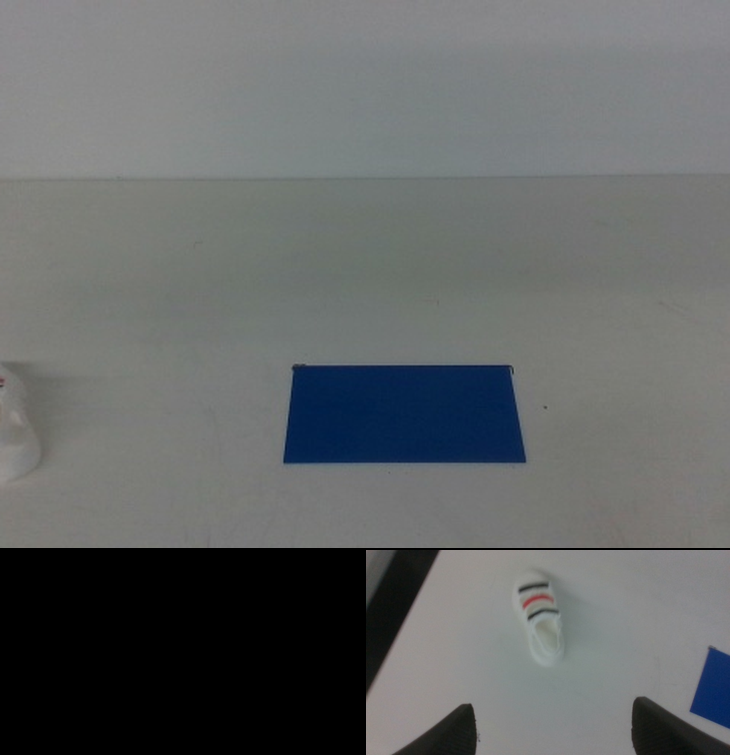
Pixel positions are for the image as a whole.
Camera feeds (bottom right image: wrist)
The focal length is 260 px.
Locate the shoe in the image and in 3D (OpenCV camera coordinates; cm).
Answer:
(539, 618), at (-1.0, -4.1, 30.9)

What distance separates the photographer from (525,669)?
351 millimetres

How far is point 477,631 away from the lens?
0.350 m

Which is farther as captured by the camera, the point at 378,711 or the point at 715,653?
the point at 715,653

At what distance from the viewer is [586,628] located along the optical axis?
1.215 ft

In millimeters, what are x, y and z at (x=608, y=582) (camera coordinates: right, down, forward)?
(89, -105, 384)

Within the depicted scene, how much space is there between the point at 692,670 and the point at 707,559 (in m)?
0.182

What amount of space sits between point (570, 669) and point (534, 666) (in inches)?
1.95

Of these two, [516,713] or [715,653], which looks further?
[715,653]

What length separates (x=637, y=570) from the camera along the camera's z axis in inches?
15.45

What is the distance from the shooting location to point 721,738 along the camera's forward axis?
371mm

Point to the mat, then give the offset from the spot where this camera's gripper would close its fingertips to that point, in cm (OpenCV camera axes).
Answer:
(714, 689), offset (24.1, 2.4, 26.1)

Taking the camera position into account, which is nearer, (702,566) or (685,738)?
(685,738)

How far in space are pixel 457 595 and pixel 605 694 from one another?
24.6 centimetres

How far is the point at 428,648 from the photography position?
33.9 cm

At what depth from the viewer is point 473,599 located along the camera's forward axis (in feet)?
1.165

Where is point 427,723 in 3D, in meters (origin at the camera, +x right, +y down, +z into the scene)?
(-0.152, 0.089, 0.327)

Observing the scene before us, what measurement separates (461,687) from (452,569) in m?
0.162

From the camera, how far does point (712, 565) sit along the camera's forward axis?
0.411 metres
